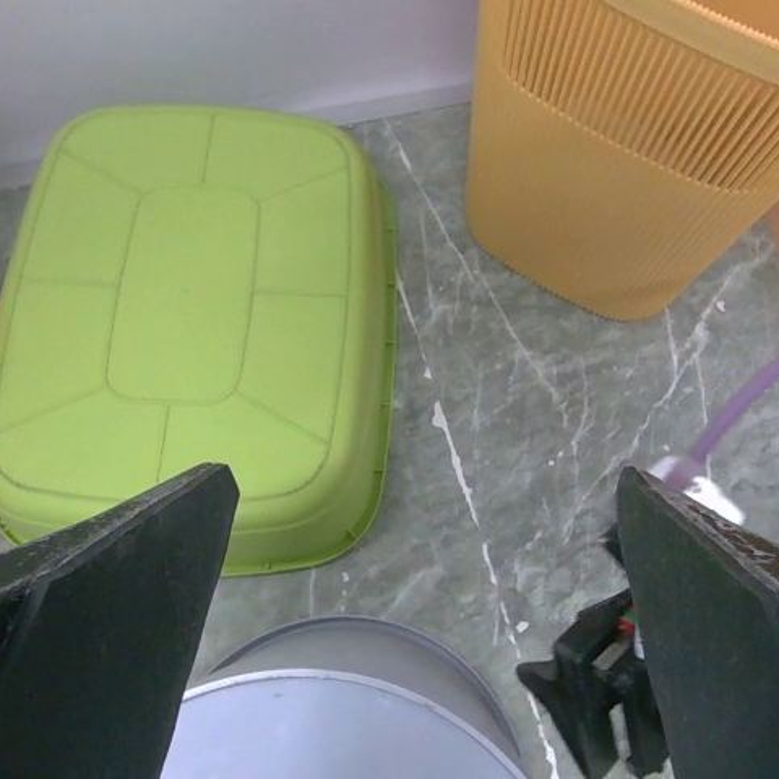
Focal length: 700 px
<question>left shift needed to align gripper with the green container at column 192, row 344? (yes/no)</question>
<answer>Yes</answer>
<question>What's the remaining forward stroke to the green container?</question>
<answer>232 mm</answer>
